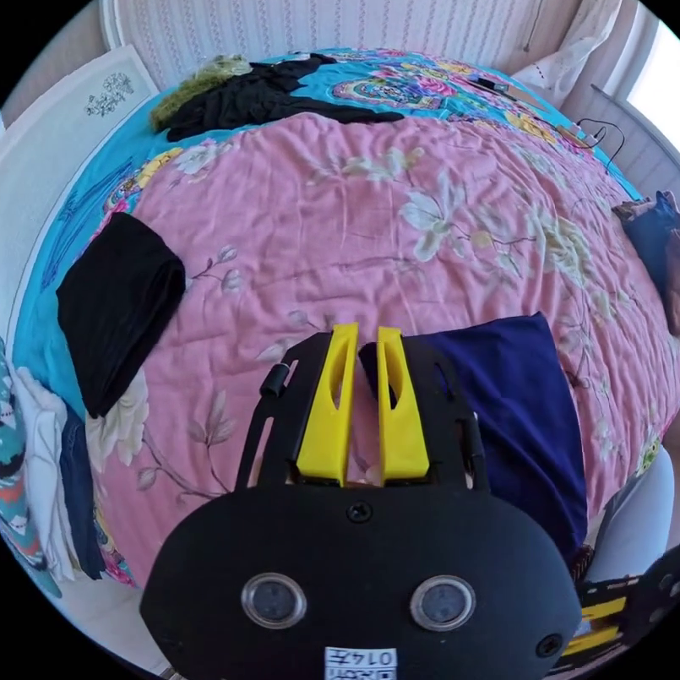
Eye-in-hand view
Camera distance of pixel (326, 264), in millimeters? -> 272 mm
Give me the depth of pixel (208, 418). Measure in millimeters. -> 233 mm
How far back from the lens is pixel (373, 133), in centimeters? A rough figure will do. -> 37 cm
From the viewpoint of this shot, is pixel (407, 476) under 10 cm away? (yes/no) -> yes
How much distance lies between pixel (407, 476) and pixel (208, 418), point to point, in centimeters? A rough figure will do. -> 24 cm
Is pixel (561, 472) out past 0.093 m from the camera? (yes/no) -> yes
